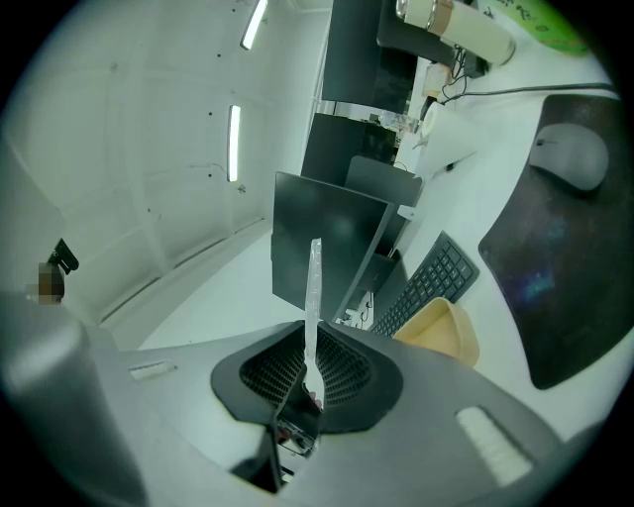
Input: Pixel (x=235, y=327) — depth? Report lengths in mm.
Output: 1536
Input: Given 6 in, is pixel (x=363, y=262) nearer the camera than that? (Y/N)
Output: N.
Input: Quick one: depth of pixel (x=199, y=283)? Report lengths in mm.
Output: 1939
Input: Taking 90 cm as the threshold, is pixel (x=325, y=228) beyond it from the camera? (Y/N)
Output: N.
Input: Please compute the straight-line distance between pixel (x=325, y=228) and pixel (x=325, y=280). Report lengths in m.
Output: 0.185
